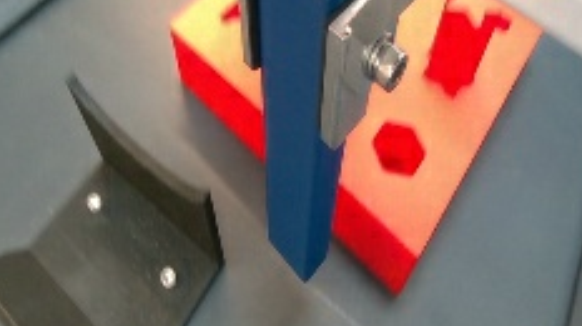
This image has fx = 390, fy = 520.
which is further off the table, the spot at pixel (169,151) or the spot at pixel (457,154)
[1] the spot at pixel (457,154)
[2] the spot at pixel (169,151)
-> 1
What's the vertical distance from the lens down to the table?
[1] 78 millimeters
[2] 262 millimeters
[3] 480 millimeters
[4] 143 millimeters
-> 2
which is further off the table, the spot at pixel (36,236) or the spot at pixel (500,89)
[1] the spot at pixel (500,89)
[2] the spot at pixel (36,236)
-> 1
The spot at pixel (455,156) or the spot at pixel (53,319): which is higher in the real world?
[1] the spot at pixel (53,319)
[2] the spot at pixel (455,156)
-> 2
